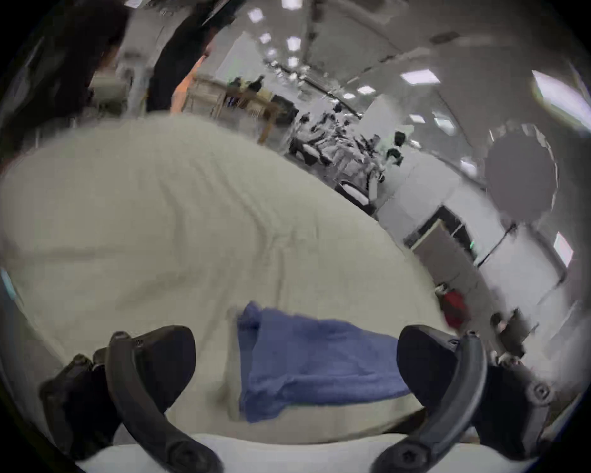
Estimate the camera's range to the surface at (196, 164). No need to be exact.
Maybe 0.42 m.
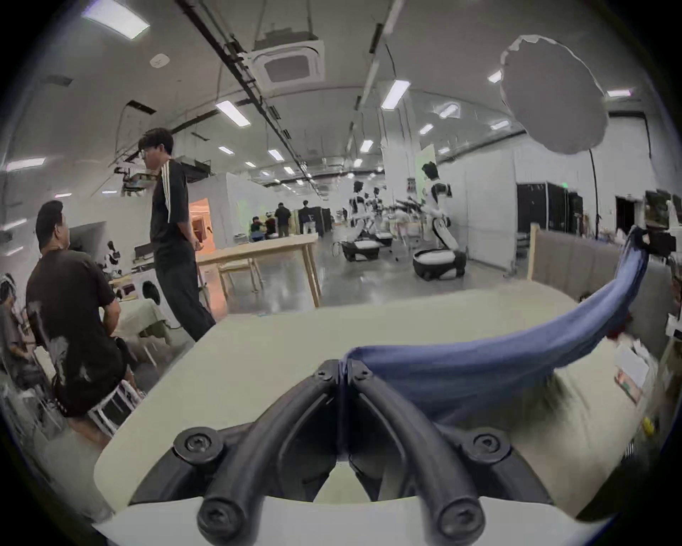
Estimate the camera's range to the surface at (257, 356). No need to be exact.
Maybe 0.70 m.
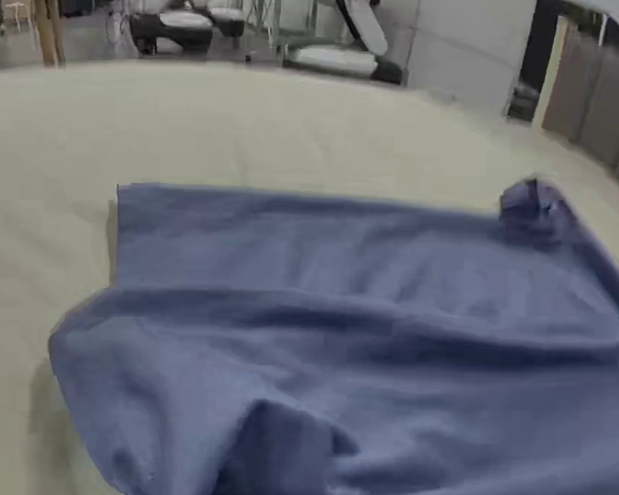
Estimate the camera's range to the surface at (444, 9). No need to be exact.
Maybe 2.82 m.
